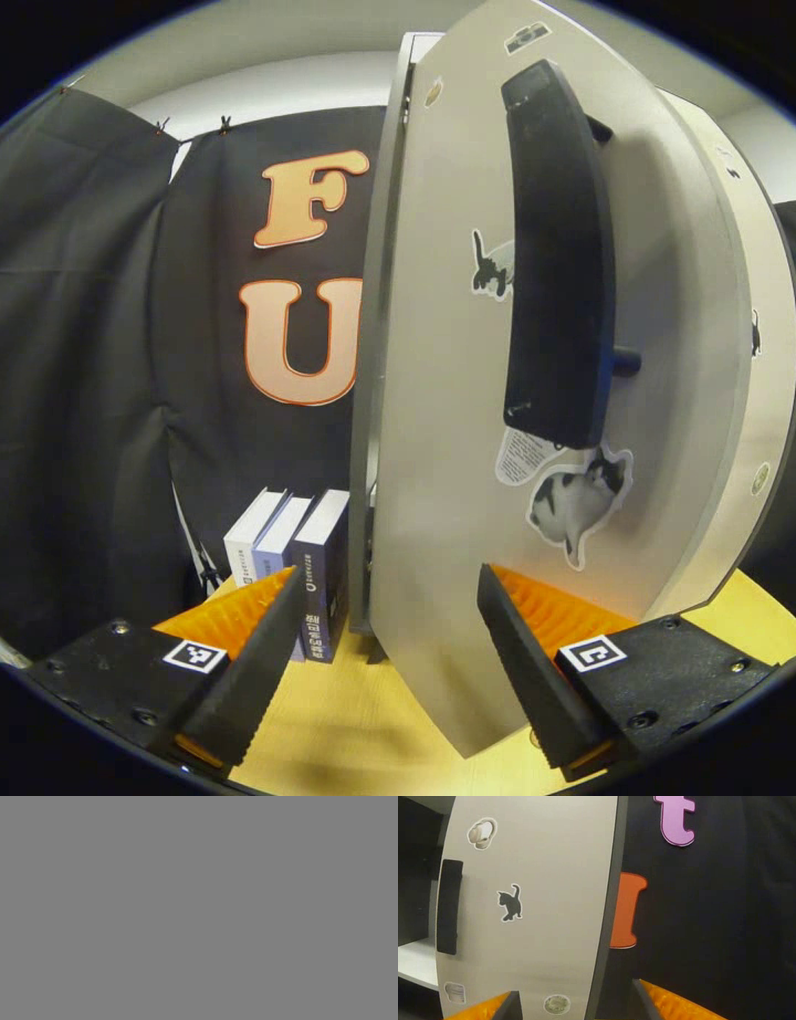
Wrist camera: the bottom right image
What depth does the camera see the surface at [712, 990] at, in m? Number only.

0.946

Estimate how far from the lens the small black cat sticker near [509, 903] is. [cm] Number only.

31.9

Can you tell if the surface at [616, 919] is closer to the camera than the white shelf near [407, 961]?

no

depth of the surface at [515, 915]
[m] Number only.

0.323

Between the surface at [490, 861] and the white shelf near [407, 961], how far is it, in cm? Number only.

38.5

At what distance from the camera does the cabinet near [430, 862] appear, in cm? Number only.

59.1

